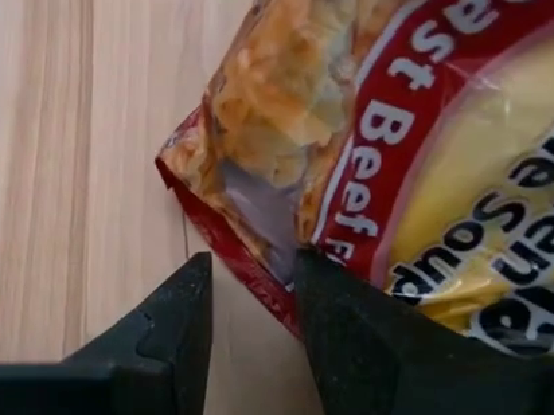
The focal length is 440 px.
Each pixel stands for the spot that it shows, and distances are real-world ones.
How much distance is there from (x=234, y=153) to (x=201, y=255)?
2.4 cm

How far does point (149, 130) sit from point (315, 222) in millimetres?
61

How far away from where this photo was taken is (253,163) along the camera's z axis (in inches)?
3.76

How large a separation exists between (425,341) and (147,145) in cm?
8.9

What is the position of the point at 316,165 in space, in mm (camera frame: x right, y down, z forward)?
(7, -8, 88)

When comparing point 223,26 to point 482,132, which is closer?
point 482,132

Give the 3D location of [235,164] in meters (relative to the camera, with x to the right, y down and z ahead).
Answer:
(-0.010, -0.010, 0.098)

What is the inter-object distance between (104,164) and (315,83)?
0.216 feet

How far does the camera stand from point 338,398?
0.292 ft

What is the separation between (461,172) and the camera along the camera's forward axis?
7.7cm

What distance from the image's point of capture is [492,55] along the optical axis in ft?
0.235

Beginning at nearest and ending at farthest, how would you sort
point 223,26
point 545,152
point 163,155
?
point 545,152, point 163,155, point 223,26

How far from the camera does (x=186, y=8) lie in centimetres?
14.3

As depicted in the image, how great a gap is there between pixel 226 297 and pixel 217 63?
73 mm

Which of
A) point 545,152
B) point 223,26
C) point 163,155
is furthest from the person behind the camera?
point 223,26

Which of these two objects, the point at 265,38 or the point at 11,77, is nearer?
the point at 265,38

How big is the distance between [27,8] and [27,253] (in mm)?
90

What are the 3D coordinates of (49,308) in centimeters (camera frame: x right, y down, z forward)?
(-5.6, 2.5, 10.0)

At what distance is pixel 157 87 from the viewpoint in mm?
129

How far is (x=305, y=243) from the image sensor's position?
0.092 m

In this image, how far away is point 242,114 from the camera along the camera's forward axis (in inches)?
3.67

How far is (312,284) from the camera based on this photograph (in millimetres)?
93
